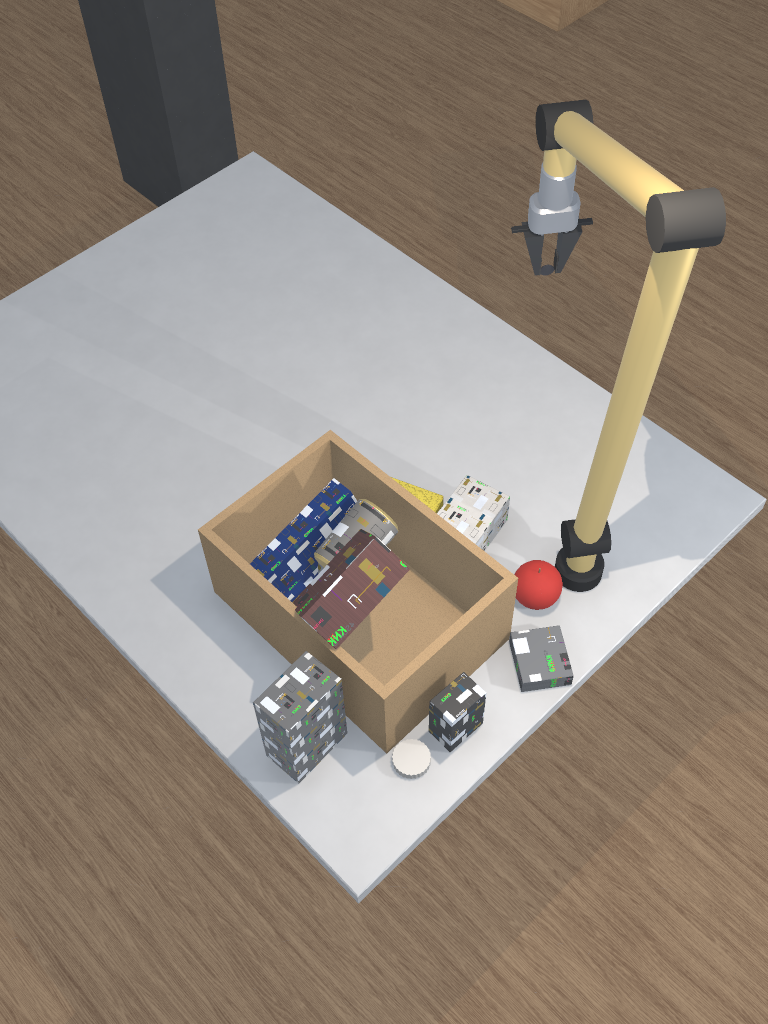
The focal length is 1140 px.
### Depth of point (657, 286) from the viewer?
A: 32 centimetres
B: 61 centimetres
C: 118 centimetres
C: 118 centimetres

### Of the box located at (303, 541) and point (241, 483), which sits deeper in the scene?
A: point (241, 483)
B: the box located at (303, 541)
A: point (241, 483)

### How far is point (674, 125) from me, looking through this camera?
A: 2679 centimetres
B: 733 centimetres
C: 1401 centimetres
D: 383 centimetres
D: 383 centimetres

